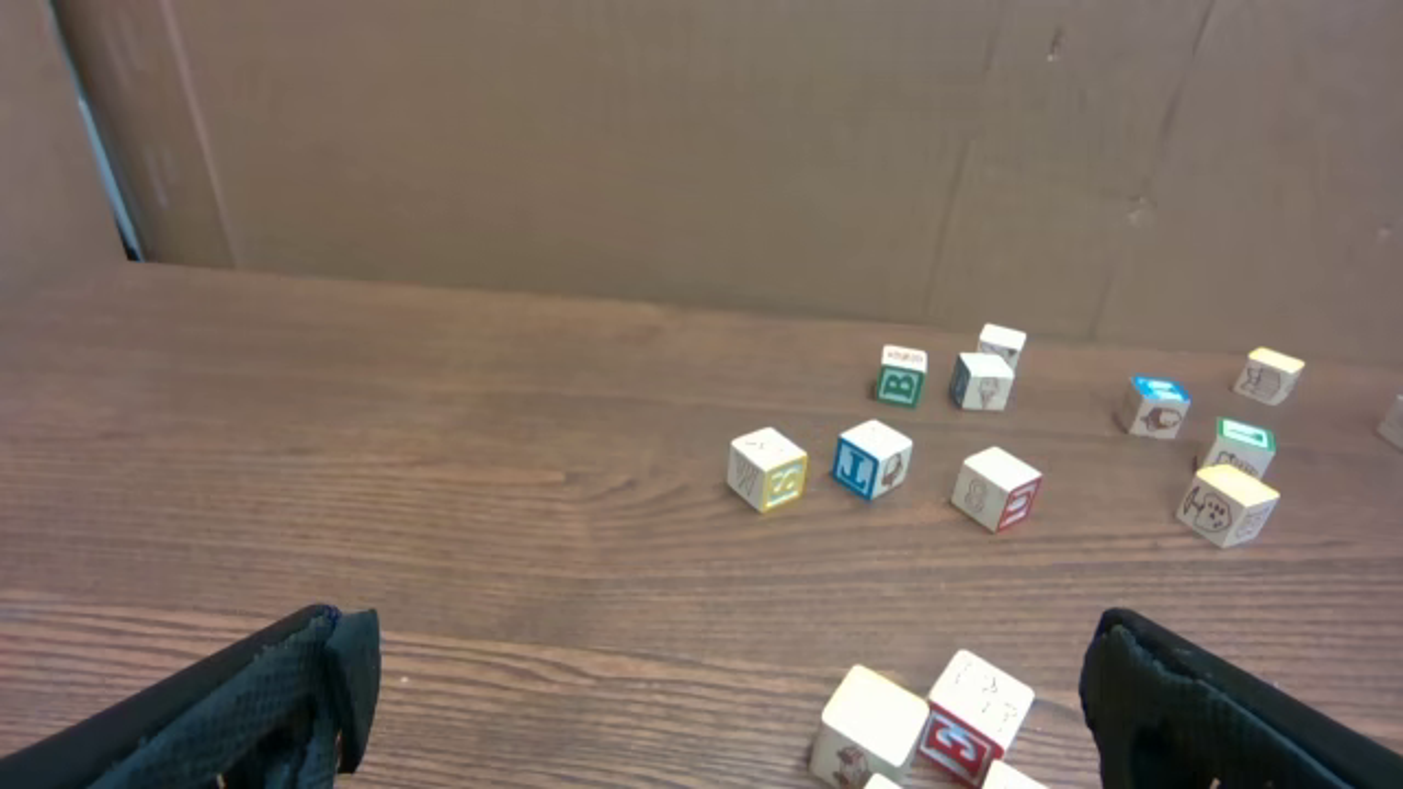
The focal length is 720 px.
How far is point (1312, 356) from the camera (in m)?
0.608
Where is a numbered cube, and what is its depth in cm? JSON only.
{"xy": [873, 711], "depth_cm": 24.7}
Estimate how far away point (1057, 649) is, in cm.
31.4
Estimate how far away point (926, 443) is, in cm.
45.4
